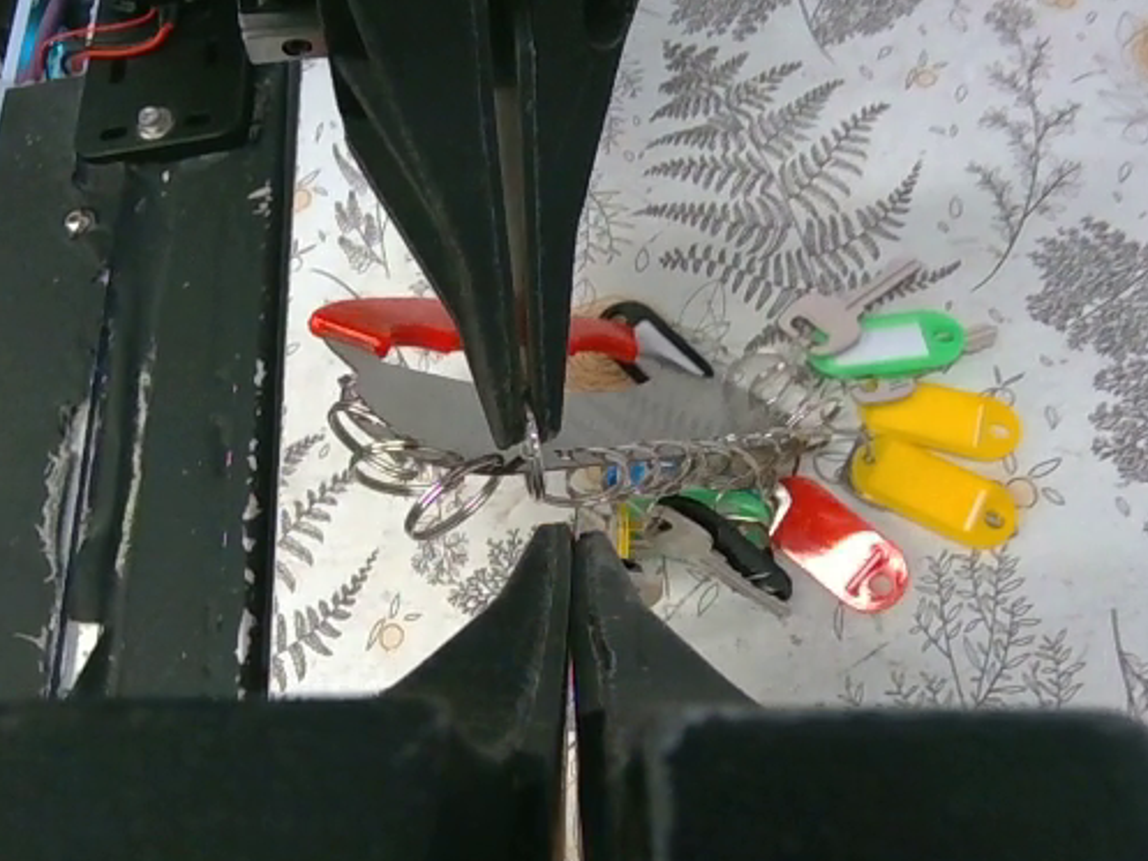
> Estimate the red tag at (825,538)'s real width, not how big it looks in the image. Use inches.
About 0.8in across.
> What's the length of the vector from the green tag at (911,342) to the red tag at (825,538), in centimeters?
The distance is about 7.4cm.
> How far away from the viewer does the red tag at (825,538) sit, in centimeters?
25.2cm.
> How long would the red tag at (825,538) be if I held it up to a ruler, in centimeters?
Somewhere around 3.9cm.
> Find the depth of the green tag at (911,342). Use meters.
About 0.282m.
